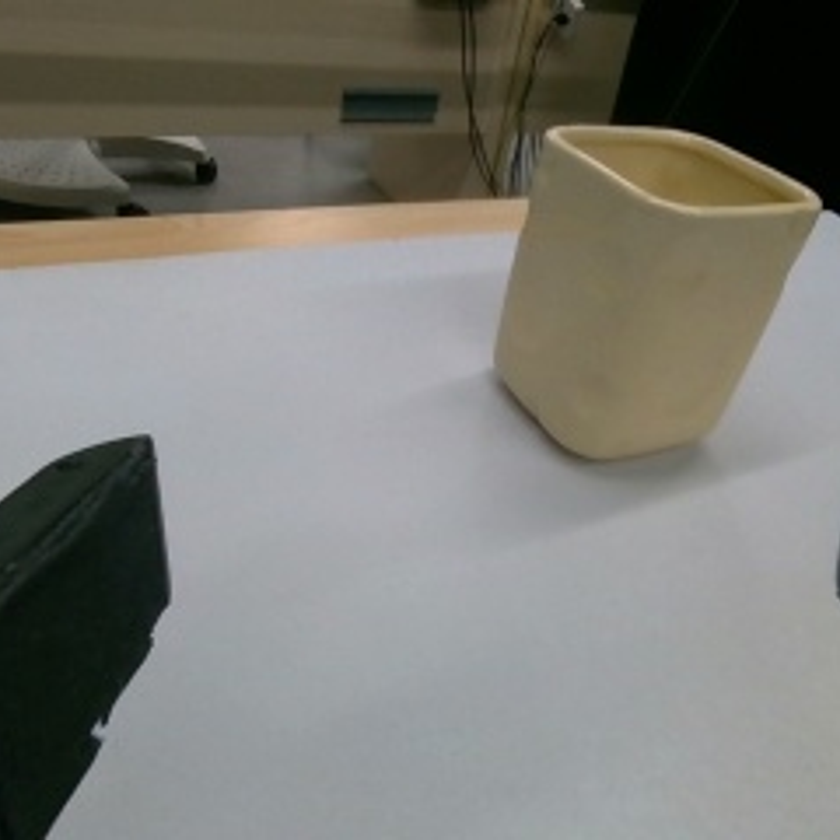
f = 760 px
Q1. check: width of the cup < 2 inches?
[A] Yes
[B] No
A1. [B] No

